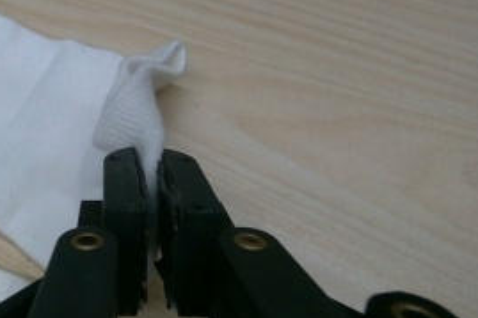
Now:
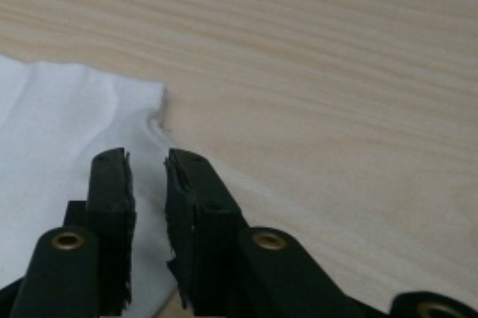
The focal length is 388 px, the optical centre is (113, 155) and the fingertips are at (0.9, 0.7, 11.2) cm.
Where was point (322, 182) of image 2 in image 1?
[343, 156]
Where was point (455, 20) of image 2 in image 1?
[466, 11]
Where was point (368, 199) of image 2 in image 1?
[386, 173]
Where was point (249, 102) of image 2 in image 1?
[272, 81]
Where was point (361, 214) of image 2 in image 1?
[380, 186]
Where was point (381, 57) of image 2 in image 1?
[397, 44]
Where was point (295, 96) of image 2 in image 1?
[316, 77]
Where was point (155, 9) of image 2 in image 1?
out of view
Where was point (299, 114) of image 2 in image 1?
[320, 94]
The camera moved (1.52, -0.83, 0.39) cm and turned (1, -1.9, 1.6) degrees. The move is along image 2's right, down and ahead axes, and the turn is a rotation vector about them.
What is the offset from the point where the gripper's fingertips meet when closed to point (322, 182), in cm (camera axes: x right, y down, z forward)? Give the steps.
In image 1: (343, 156)
Lens distortion: small
Without the rotation = (343, 156) rotated by (-1, 1.9, -1.6) degrees = (361, 156)
Shift in x = 361 - 322 = 39 px
Pixels from centre = 361 - 113 = 248 px
Depth = (focal length × move right - pixels from centre × move ahead) / shift = (388 × 1.52 - 248 × 0.39) / 39 = (589.76 - 96.72) / 39 = 493.04 / 39 = 12.6 cm
Right of the camera = (x - centre x) × depth / focal length = (322 - 113) × 12.6 / 388 = 6.8 cm
Down from the camera = (y - centre y) × depth / focal length = (182 - 155) × 12.6 / 388 = 0.9 cm
From the fingertips = (right, down, depth) - fingertips = (6.8, 0.9, 12.6) - (0.9, 0.7, 11.2) = (5.9, 0.2, 1.4) cm
Between the fingers? no
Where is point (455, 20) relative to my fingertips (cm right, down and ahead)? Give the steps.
In image 1: (466, 11)
Lens distortion: small
Without the rotation = (466, 11) rotated by (-1, 1.9, -1.6) degrees = (484, 4)
Shift in x = 484 - 455 = 29 px
Pixels from centre = 484 - 113 = 371 px
Depth = (focal length × move right - pixels from centre × move ahead) / shift = (388 × 1.52 - 371 × 0.39) / 29 = (589.76 - 144.69) / 29 = 445.07 / 29 = 15.3 cm
Right of the camera ≈ 13.7 cm
Down from the camera ≈ -5.4 cm
From the fingertips = (right, down, depth) - fingertips = (13.7, -5.4, 15.3) - (0.9, 0.7, 11.2) = (12.8, -6.1, 4.1) cm
Between the fingers? no
